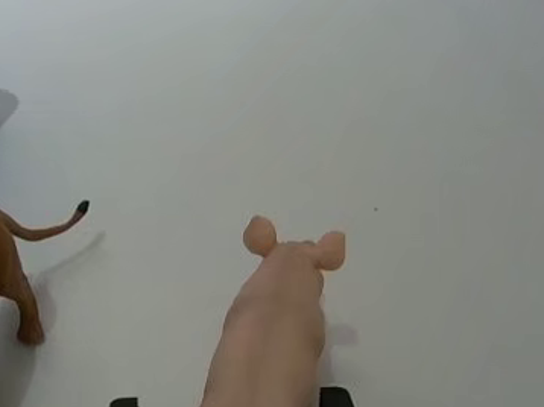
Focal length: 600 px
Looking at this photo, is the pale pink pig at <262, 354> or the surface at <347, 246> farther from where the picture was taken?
the surface at <347, 246>
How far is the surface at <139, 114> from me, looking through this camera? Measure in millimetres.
300 millimeters
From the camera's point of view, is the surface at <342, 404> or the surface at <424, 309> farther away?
the surface at <424, 309>
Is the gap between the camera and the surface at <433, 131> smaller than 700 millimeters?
yes
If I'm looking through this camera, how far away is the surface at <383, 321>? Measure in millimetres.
212 millimeters
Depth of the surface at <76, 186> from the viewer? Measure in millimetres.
263 millimeters
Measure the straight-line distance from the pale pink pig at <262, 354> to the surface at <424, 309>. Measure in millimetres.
82 millimeters
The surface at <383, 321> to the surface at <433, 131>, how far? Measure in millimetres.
111 millimeters
